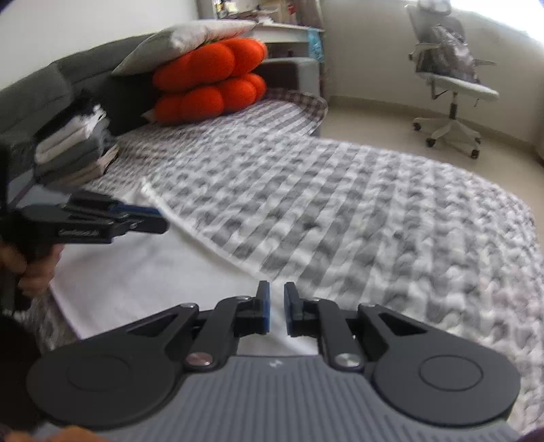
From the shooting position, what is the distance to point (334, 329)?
7.4cm

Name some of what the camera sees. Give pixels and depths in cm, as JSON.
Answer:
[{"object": "garment", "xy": [142, 272], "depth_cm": 22.2}, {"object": "pillow", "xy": [183, 37], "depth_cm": 53.6}]

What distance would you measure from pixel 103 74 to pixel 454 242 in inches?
43.75

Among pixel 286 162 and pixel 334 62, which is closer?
pixel 286 162

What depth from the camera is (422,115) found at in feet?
5.81

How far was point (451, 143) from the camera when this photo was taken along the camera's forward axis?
4.534 ft

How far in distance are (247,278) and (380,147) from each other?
1458 mm

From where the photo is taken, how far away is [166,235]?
10.31 inches

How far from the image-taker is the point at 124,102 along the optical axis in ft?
2.40

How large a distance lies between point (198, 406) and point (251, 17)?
163.9 centimetres

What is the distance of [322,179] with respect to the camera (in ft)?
1.06

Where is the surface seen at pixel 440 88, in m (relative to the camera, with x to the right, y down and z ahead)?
(1.094, -0.899, 1.204)

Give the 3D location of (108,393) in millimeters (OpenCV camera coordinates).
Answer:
(-36, 37, 37)

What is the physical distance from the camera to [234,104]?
0.69m

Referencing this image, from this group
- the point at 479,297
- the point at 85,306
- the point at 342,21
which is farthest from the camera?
the point at 342,21

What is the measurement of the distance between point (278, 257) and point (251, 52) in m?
0.69

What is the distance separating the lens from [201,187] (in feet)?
1.12

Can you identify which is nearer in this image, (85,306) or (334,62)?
(85,306)
